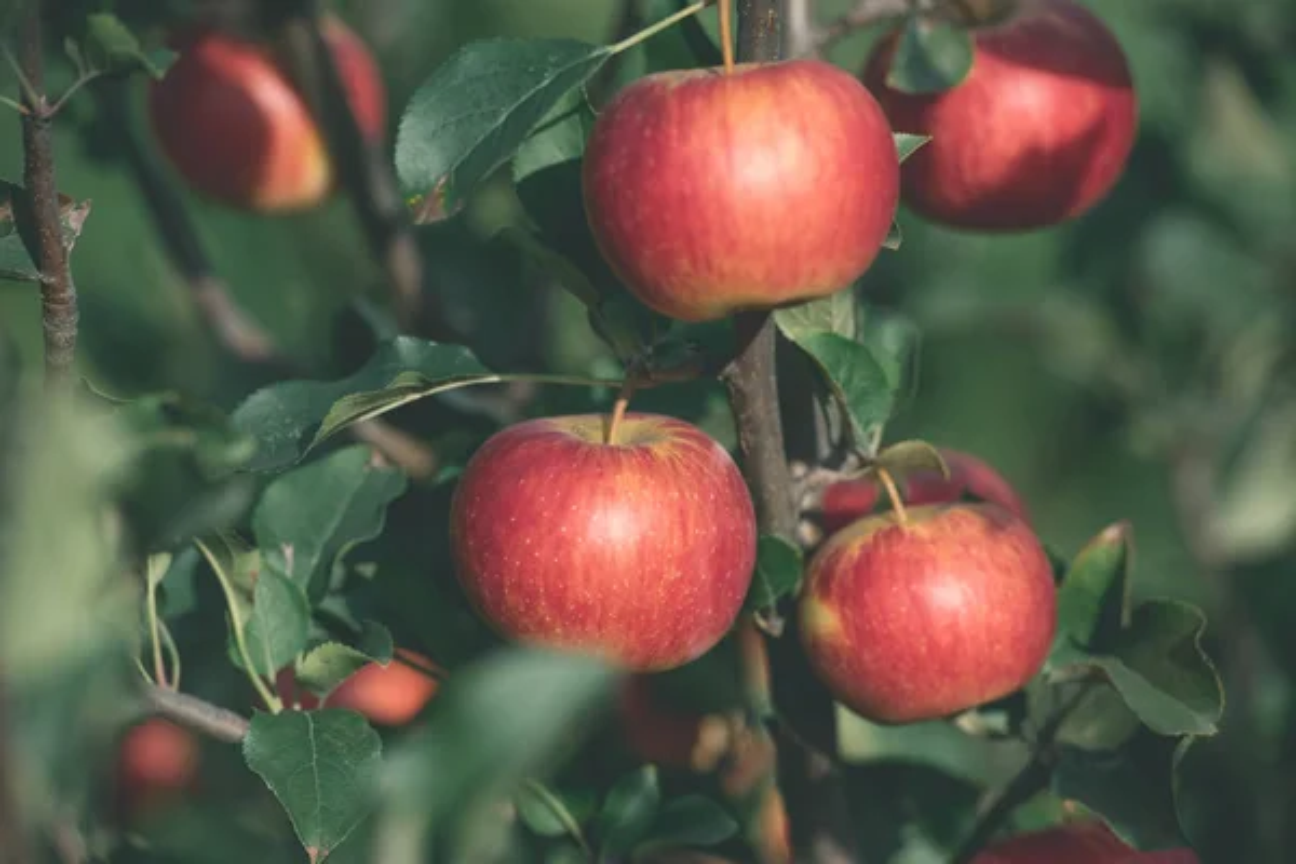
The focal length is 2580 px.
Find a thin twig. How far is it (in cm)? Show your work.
Position in the image: (197, 713)
Opposite edges: (145, 694), (247, 733)
Size in pixels = √((247 - 145)² + (733 - 694)²) = 109 px
Physical size ≈ 2.6 cm
Depth = focal length × physical size / size in pixels = 2580 × 2.6 / 109 = 61.5 cm
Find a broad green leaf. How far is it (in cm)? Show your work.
Position in the image: (353, 398)
Opposite edges: (247, 433), (471, 355)
Size in pixels = √((471 - 247)² + (433 - 355)²) = 237 px
Physical size ≈ 6.0 cm
Depth = focal length × physical size / size in pixels = 2580 × 6.0 / 237 = 65.3 cm
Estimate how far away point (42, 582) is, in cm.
41.4
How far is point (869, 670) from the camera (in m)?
0.65
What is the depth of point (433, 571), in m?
0.70
